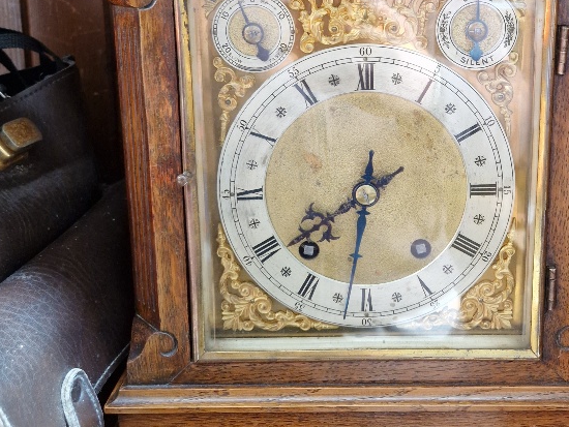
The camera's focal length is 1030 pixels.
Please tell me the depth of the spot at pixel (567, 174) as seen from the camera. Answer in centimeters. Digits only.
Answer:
50.8
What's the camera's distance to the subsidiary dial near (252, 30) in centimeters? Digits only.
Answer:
50.3
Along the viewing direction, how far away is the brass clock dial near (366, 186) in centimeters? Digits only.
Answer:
51.5
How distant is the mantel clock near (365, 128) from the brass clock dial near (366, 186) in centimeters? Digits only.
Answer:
2.9
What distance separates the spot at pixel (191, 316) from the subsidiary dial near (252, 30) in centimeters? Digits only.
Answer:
14.8
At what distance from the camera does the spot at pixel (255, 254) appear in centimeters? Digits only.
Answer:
52.3
